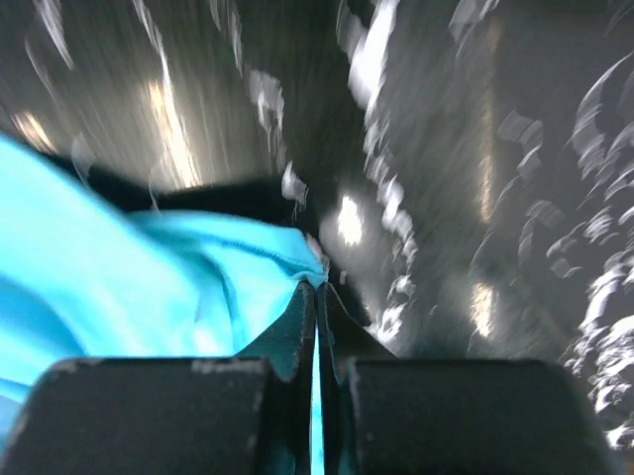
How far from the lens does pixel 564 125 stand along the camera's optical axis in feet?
0.470

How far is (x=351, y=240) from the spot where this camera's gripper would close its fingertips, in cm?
3.0

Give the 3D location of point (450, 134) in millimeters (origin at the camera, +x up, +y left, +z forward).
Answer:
(40, -48, 143)

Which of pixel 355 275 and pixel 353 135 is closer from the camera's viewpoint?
pixel 353 135

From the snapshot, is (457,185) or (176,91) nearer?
(176,91)

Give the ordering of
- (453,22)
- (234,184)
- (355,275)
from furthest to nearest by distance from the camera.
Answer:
(355,275)
(234,184)
(453,22)

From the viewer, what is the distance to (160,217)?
0.492 ft

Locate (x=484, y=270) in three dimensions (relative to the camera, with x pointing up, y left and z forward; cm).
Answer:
(-1.3, -7.6, 17.8)

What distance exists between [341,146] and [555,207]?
0.095m

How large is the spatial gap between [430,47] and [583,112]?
64mm

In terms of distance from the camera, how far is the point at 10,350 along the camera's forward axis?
6.52 inches

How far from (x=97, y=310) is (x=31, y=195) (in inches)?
2.12

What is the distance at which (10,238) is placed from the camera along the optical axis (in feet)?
0.488

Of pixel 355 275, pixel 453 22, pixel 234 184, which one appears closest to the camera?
pixel 453 22

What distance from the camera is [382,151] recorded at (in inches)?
5.72

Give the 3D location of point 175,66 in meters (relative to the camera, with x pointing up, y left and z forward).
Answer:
(0.057, 0.047, 0.126)

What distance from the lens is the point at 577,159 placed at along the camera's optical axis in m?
0.151

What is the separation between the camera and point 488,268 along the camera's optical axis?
0.584 ft

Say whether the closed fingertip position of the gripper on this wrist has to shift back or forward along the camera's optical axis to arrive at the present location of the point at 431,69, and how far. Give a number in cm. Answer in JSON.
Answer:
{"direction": "back", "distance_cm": 1.9}

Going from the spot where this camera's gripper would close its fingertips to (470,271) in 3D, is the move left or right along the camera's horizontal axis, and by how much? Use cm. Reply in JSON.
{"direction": "right", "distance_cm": 7.0}

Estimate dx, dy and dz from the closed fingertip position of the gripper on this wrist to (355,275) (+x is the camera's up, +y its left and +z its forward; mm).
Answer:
(4, -17, 27)

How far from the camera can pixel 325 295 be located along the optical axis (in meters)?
0.127

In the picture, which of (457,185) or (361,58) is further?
(457,185)

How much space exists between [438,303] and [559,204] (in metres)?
0.068

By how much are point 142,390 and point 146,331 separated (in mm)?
156

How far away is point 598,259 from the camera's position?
0.178m

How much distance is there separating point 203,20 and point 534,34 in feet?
0.351
